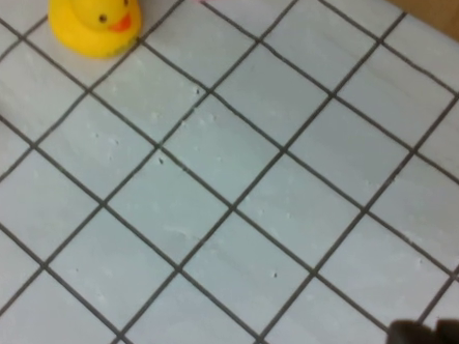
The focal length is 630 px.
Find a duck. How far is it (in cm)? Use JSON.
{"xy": [93, 3], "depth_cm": 29.4}
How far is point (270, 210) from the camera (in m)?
0.299
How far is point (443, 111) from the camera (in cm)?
31.5
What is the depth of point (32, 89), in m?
0.323
